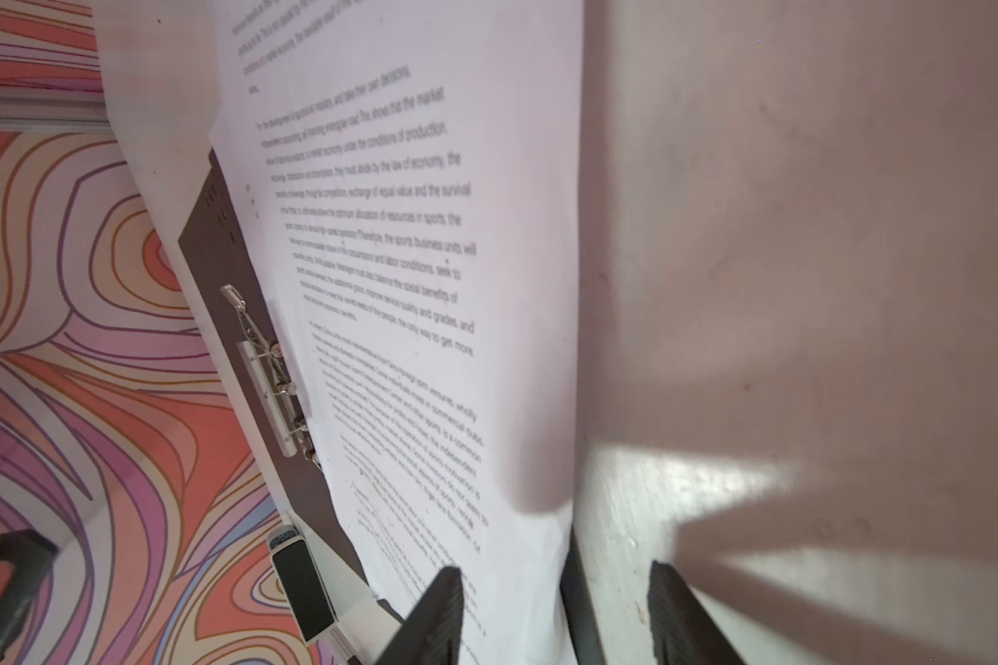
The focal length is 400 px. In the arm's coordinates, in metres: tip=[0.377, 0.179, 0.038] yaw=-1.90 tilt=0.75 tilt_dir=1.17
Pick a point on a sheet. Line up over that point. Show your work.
Sheet: pixel (398, 130)
Spot straight below the gripper: (603, 529)
Error right in the picture ≈ -0.060 m
Error up in the picture ≈ 0.093 m
Picture right, in the arm's axes = (cos(yaw), sin(yaw)) = (cos(-1.90), sin(-1.90)) = (-0.323, -0.946)
Picture up, in the arm's axes = (-sin(yaw), cos(yaw)) = (0.946, -0.323)
Move = error right × picture right + error up × picture up = -0.060 × (-0.323, -0.946) + 0.093 × (0.946, -0.323) = (0.107, 0.027) m
Goal = tip + move = (0.377, 0.179) + (0.107, 0.027) = (0.484, 0.206) m
Distance to move = √(0.107² + 0.027²) = 0.110 m
Already lined up (within 0.02 m)? 0.110 ≥ 0.02, so no
